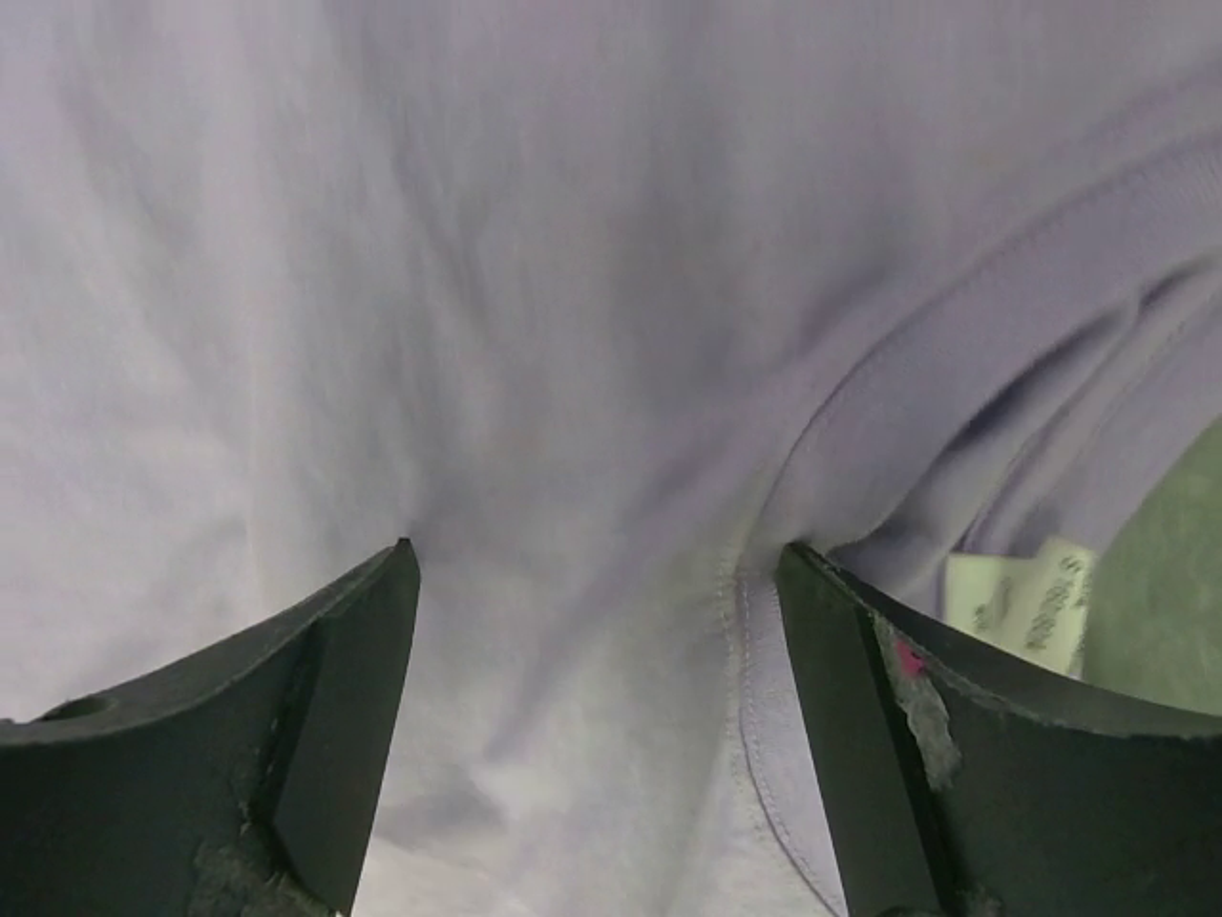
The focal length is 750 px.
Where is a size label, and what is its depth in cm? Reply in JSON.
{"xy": [1024, 606], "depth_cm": 14.6}
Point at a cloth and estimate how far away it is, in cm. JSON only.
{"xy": [596, 297], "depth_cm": 14.2}
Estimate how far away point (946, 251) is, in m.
0.13
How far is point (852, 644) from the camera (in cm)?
10.7
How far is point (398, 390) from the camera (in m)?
0.15
